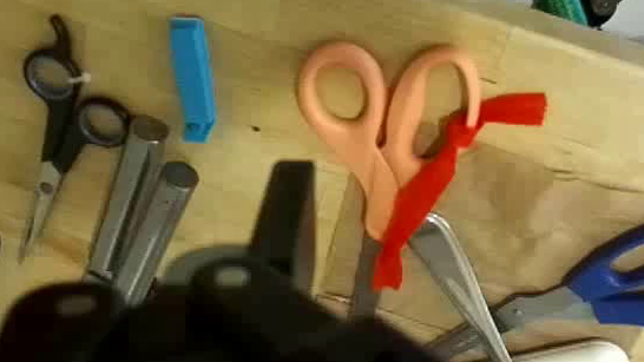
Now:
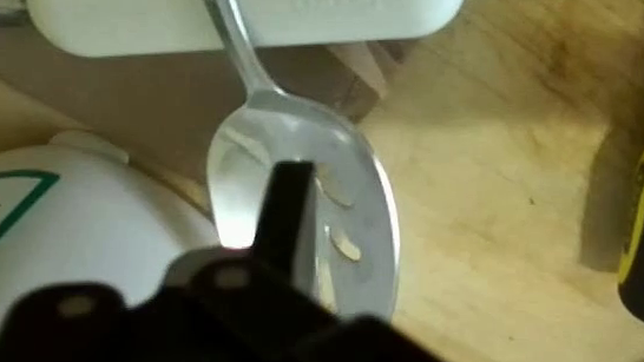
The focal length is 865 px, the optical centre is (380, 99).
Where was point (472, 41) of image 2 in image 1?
out of view
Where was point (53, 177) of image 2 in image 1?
out of view
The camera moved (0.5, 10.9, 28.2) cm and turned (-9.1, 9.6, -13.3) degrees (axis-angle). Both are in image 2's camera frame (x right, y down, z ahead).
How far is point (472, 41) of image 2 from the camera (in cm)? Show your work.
Same point in image 1: out of view, so can't triangulate
Depth ≈ 22.4 cm
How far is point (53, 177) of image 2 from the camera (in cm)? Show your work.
Same point in image 1: out of view, so can't triangulate
Depth ≈ 24.4 cm
